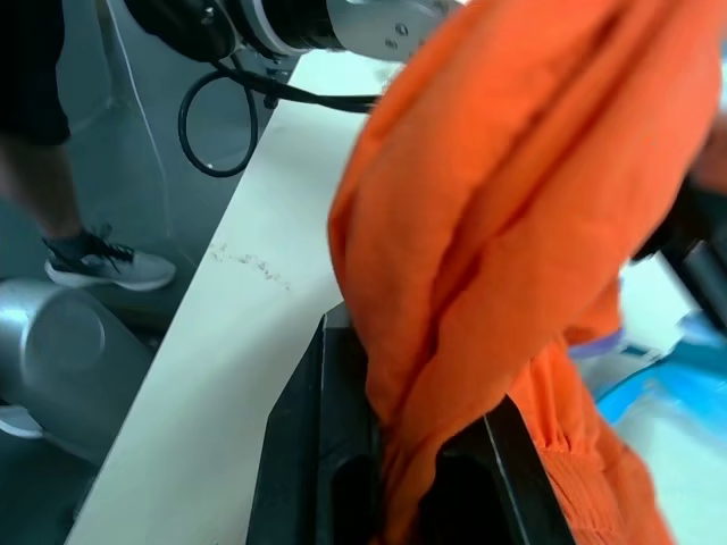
At what distance from the camera does the spot at pixel (243, 276) appear? Use a full sentence.
The camera depth at the spot at pixel (243, 276) is 238 mm.

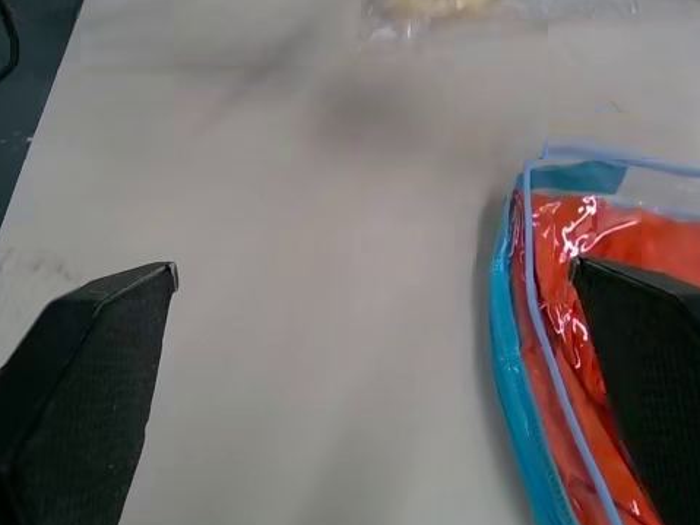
At what distance from the camera does the spot at pixel (646, 480) appear? Use a full sentence.
The camera depth at the spot at pixel (646, 480) is 79 mm.

